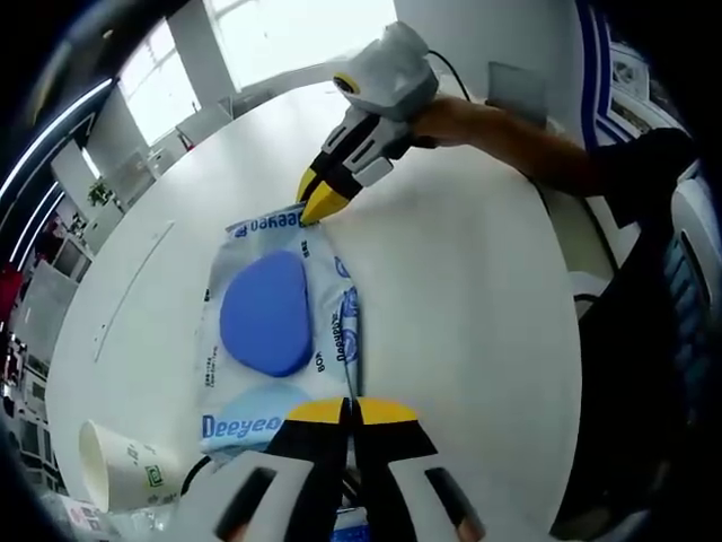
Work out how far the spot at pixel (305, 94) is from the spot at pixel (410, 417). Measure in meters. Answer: They're about 1.346 m apart.
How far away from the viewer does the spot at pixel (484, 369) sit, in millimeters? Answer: 134 mm, roughly.
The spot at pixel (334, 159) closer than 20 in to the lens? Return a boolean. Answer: True
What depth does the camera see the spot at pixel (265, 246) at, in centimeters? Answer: That's 21.6 cm.
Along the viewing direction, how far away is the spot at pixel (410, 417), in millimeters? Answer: Maybe 84 mm.
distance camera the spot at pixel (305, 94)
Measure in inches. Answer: 35.6 in.
